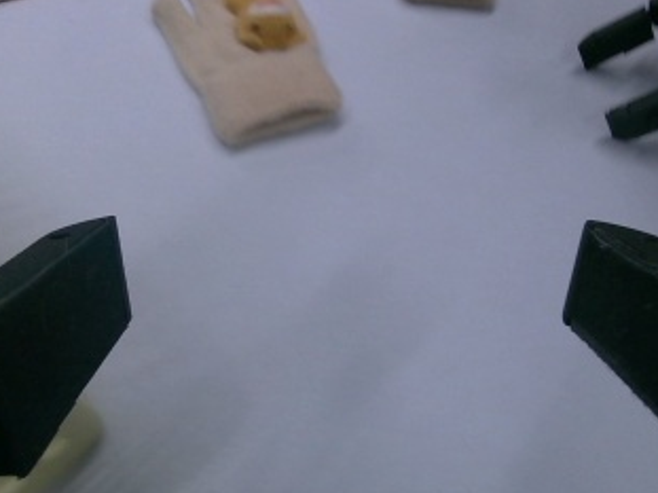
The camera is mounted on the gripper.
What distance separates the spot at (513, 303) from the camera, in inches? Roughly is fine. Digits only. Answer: 9
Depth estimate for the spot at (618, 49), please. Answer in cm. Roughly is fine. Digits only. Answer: 31
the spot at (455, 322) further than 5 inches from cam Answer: Yes.
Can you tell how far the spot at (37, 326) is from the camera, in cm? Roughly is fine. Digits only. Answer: 6
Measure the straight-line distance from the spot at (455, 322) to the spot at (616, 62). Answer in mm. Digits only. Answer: 251
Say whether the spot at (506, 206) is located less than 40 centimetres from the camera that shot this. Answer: Yes.
